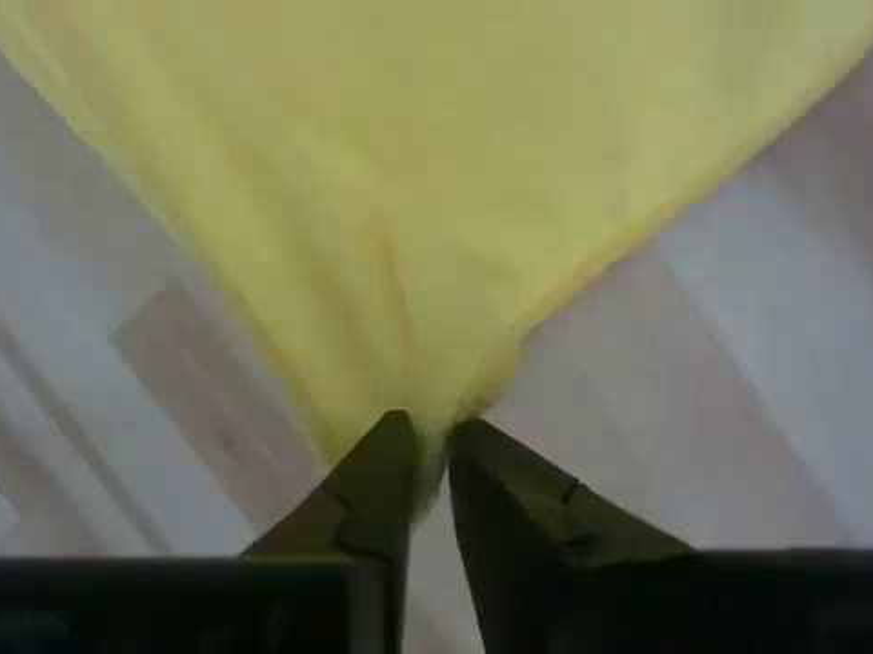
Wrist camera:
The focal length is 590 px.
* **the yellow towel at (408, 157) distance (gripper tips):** 10.3 cm
